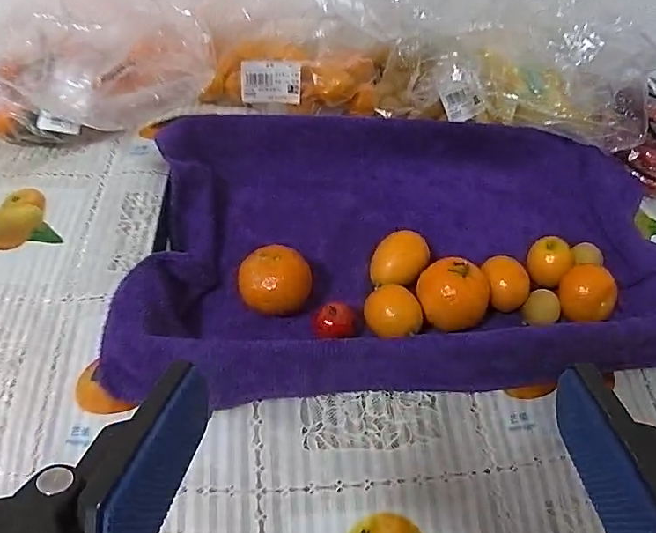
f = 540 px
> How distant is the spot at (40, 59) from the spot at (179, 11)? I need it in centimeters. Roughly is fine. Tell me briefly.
Roughly 12cm in a straight line.
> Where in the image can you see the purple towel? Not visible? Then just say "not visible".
(393, 180)
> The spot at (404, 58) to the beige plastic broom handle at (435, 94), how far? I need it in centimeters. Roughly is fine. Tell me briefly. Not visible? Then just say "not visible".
not visible
